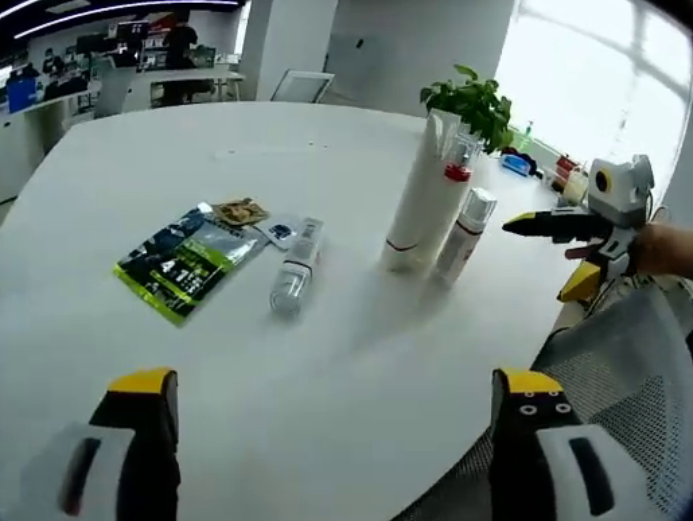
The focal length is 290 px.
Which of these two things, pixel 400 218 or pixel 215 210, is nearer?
pixel 400 218

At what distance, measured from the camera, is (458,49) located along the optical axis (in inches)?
79.27

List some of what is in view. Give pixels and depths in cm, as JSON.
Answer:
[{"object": "square white pillar", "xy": [289, 11], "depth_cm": 192.8}, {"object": "green potted plant", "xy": [471, 98], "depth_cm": 80.9}, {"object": "large round white table", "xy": [343, 381], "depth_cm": 21.7}, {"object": "plain white wall", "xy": [417, 18], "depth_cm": 213.0}]

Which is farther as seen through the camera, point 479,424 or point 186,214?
point 186,214

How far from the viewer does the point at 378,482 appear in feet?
0.511

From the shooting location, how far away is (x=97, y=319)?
0.185 m

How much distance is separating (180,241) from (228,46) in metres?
6.483

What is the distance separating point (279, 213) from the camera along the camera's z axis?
37.9 cm

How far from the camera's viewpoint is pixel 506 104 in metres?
0.889

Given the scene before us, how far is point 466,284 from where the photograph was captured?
0.350 m

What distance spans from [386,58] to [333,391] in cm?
341.2

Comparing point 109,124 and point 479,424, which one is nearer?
point 479,424

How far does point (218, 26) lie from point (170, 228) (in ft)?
21.226

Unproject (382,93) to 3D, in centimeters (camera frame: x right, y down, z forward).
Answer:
(43.3, -189.7, 283.5)

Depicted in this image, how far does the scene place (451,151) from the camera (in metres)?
0.269

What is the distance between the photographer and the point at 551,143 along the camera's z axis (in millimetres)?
1778

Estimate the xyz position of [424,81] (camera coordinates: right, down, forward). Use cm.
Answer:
(82.1, -181.4, 241.7)

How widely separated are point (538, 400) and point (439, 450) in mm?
147
